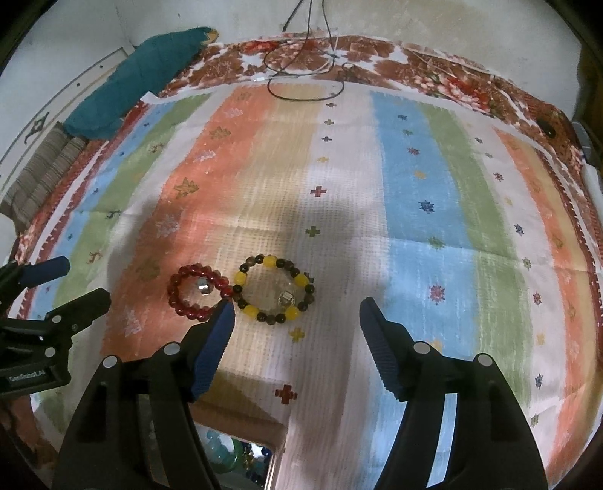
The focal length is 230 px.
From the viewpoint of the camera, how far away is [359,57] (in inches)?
19.68

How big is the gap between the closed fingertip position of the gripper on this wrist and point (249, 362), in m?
0.105

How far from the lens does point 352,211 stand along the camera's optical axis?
0.863ft

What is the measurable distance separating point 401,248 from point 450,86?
60.9cm

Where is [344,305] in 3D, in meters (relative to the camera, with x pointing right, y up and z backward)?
(0.042, -0.055, -0.213)

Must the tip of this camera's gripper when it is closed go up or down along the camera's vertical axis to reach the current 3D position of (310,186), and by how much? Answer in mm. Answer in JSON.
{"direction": "up", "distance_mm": 112}

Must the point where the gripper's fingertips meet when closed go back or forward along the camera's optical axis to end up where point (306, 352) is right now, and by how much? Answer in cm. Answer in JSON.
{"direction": "forward", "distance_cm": 6.5}

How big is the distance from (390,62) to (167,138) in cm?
63.3

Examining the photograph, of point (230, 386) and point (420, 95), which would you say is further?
point (420, 95)

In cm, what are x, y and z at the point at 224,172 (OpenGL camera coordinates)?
(-10.9, 10.6, -30.9)

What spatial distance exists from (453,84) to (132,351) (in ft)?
3.001

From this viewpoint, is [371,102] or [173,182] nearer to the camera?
[173,182]

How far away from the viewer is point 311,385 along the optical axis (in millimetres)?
178

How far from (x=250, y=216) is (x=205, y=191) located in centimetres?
8.5

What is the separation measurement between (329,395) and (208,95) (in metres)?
0.635

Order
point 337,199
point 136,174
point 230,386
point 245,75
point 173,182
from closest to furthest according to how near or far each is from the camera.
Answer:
1. point 230,386
2. point 337,199
3. point 173,182
4. point 136,174
5. point 245,75

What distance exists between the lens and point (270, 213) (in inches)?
10.65

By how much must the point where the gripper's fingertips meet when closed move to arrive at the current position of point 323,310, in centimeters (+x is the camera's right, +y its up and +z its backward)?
(2.1, -2.4, -8.3)

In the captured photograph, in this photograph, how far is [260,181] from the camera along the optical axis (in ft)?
0.971

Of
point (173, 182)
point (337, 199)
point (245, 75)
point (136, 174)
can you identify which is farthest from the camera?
point (245, 75)

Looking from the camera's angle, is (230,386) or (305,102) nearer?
(230,386)

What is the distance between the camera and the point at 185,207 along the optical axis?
283mm

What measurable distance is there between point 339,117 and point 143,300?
1.360ft

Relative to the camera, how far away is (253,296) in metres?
0.224

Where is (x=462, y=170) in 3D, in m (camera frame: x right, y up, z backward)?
(0.266, 0.124, -0.297)

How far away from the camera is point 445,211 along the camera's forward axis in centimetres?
25.8

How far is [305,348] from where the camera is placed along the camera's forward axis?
0.196 metres
